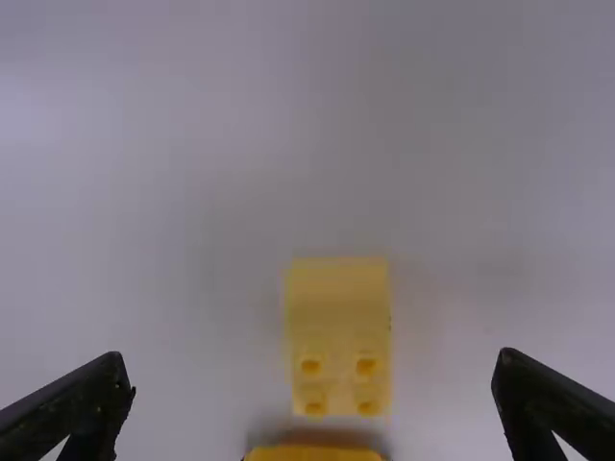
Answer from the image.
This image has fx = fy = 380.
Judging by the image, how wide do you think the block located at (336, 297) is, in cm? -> 3.0
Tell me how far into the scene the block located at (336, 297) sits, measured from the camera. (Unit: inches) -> 4.4
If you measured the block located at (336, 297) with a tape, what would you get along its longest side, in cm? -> 4.9
